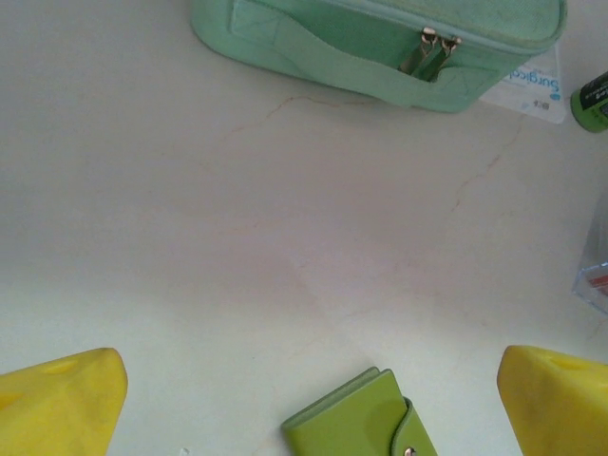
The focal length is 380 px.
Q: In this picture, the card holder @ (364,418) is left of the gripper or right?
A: right
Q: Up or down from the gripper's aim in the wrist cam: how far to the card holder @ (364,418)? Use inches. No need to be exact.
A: down: 5
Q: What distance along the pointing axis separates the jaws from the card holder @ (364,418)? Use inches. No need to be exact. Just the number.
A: 3
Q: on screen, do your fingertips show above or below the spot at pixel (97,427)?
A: above
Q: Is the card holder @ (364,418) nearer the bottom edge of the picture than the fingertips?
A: yes
